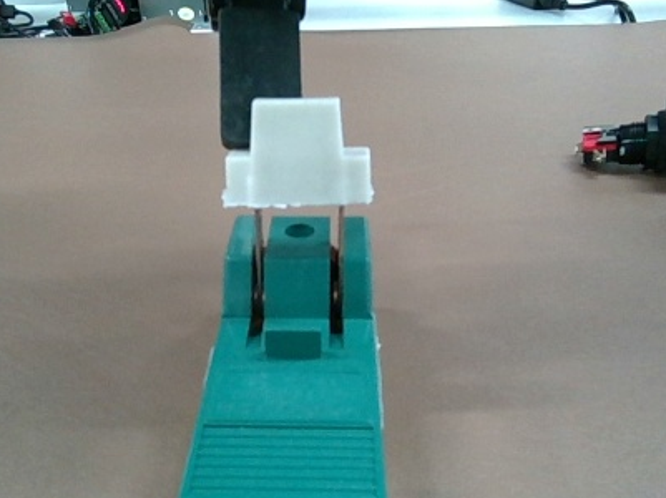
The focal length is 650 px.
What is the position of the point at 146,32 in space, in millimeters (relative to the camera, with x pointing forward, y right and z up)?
(686, -194, 225)

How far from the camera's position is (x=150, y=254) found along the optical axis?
275 mm

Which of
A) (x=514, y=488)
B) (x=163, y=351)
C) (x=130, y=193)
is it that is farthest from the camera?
(x=130, y=193)

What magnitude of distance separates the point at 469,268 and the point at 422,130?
171 mm

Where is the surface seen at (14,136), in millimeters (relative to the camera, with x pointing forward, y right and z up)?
(410, -203, 71)

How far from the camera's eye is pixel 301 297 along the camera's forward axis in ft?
0.582

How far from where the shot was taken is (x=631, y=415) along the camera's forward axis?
189mm

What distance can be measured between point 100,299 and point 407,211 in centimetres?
14.6

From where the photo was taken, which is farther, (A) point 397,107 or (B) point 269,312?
(A) point 397,107

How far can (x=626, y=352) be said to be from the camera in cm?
21.6

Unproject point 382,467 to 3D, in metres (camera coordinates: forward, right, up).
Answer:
(0.134, 0.011, -0.047)

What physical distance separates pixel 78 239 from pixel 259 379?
0.166 meters

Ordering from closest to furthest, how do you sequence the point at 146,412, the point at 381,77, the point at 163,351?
the point at 146,412 → the point at 163,351 → the point at 381,77

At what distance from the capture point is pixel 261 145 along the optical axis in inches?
6.37

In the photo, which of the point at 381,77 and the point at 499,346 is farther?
the point at 381,77

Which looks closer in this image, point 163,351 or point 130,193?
point 163,351

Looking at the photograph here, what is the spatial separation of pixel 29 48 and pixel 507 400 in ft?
1.982

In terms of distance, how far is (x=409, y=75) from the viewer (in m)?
0.528

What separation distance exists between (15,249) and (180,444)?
0.150m

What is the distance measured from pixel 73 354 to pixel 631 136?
296mm

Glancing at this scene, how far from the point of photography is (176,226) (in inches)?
11.78

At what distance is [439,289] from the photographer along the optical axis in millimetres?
251

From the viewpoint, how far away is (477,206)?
316 mm
